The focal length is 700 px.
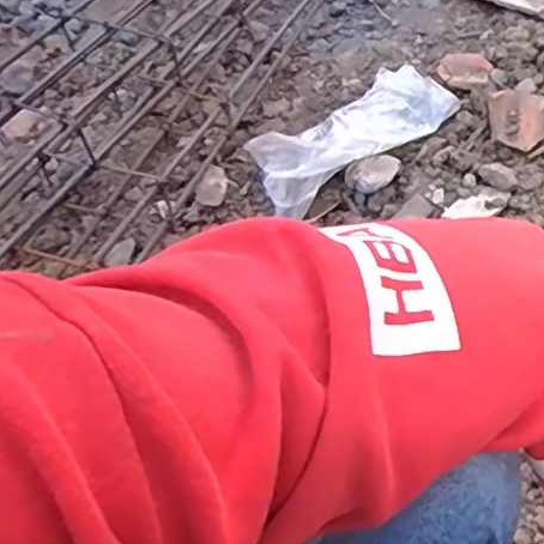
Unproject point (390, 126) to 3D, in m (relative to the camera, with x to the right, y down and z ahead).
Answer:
(0.179, -0.221, 1.029)

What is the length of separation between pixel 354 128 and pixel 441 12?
39.4 centimetres

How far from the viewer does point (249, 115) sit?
1.10m

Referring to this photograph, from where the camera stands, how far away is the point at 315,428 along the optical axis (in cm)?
20.6

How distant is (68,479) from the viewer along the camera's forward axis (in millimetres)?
161

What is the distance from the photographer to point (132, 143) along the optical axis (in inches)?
42.81

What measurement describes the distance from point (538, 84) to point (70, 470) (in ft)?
3.48

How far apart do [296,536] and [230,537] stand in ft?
0.13

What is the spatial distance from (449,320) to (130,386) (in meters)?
0.11

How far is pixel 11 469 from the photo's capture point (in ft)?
0.52

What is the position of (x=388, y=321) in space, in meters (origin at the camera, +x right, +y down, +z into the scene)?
(0.039, 0.016, 0.231)

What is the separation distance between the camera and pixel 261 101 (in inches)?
44.18

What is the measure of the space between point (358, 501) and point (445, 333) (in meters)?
0.06

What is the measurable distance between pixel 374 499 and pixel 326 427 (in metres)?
0.04

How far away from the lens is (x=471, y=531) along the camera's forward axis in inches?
10.11

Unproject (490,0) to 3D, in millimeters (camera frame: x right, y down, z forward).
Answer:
(405, -505, 1200)

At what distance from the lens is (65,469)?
16.1 cm

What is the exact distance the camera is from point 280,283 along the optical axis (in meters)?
0.23
